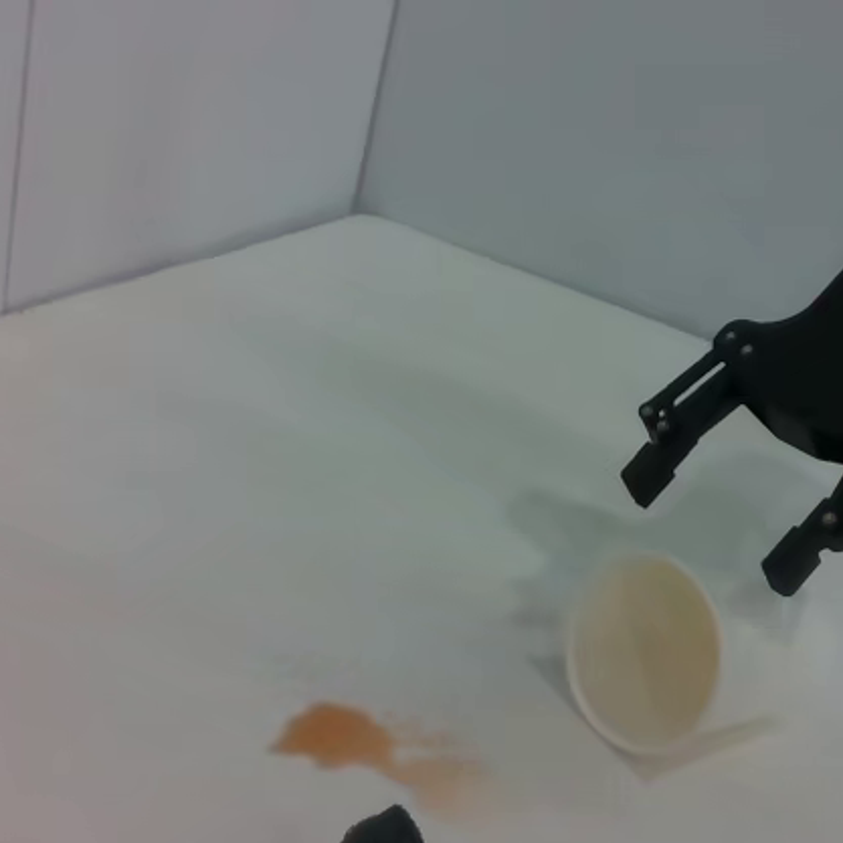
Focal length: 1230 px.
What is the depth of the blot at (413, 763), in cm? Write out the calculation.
True size ~ 6.5 cm
Edge pixels: (296, 718), (479, 789)
Apparent size = sqrt((479 - 296)**2 + (789 - 718)**2) = 196 px
Distance = focal length * true size / apparent size = 1230 * 6.5 / 196 = 40.8 cm
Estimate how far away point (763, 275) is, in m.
0.872
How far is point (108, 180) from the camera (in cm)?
65.1
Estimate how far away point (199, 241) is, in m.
0.759
